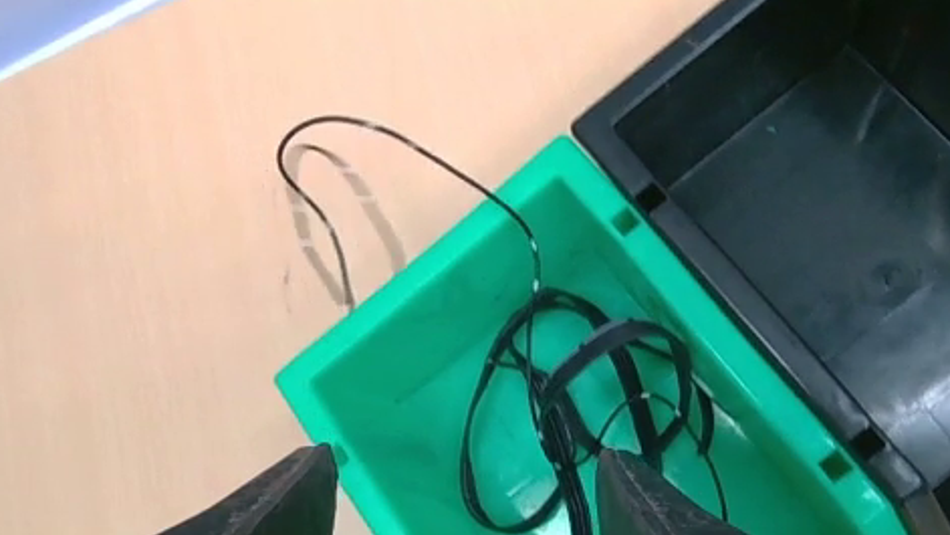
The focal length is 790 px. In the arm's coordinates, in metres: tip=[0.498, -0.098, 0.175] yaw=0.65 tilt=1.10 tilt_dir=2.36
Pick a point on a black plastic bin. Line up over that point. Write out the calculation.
Black plastic bin: pixel (880, 148)
Spot straight below the gripper: (573, 490)
Gap right in the image ≈ 0.111 m
Gap up in the image ≈ 0.120 m
Image right, in the arm's axes = (cos(yaw), sin(yaw)) = (cos(0.65), sin(0.65)) = (0.796, 0.605)
Image up, in the arm's axes = (-sin(yaw), cos(yaw)) = (-0.605, 0.796)
Move = gap right · image right + gap up · image up = 0.111 · (0.796, 0.605) + 0.120 · (-0.605, 0.796) = (0.016, 0.163) m
Goal = tip + move = (0.498, -0.098) + (0.016, 0.163) = (0.514, 0.065) m
Length of the move = √(0.016² + 0.163²) = 0.164 m
Already lined up (within 0.02 m)? 0.164 ≥ 0.02, so no
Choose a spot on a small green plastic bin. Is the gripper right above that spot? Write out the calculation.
Small green plastic bin: pixel (382, 386)
Spot straight below the gripper: (573, 490)
Gap right in the image ≈ -0.069 m
Gap up in the image ≈ 0.038 m
Image right, in the arm's axes = (cos(yaw), sin(yaw)) = (cos(0.65), sin(0.65)) = (0.796, 0.605)
Image up, in the arm's axes = (-sin(yaw), cos(yaw)) = (-0.605, 0.796)
Move = gap right · image right + gap up · image up = -0.069 · (0.796, 0.605) + 0.038 · (-0.605, 0.796) = (-0.078, -0.011) m
Goal = tip + move = (0.498, -0.098) + (-0.078, -0.011) = (0.420, -0.109) m
Length of the move = √((-0.078)² + (-0.011)²) = 0.079 m
Lined up (within 0.02 m)? 0.079 ≥ 0.02, so no
